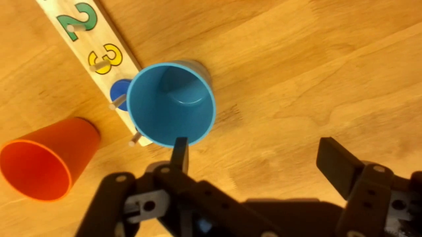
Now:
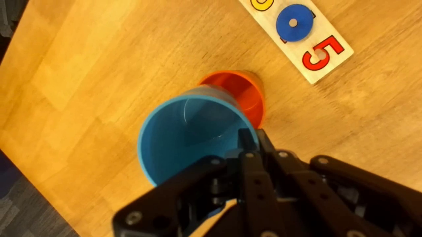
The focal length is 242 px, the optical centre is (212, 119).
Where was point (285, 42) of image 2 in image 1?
[117, 108]
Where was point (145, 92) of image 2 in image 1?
out of view
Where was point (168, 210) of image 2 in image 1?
on the gripper
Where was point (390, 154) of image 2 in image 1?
hidden
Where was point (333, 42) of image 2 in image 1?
hidden
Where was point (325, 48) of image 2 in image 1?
hidden
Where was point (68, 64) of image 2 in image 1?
out of view
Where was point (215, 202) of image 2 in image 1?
on the gripper
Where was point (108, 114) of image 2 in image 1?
out of view
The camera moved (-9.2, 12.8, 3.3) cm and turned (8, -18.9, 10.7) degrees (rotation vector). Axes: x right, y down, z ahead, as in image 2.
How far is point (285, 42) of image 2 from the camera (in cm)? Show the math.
Match in image 1: (117, 108)
Lens distortion: small
With the camera's turn undone = (117, 108) rotated by (-8, 18.9, -10.7) degrees = (203, 151)
Parallax in y = 151 - 42 = 109 px
Pixels from centre = 151 - 119 = 32 px
Depth = (focal length * move down - pixels from centre * move ahead) / parallax = (242 * 12.8 - 32 * 3.3) / 109 = (3097.6 - 105.6) / 109 = 2992 / 109 = 27.4 cm
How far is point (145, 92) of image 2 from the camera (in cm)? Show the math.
Match in image 1: out of view, so can't triangulate
Depth by eye: about 36.9 cm
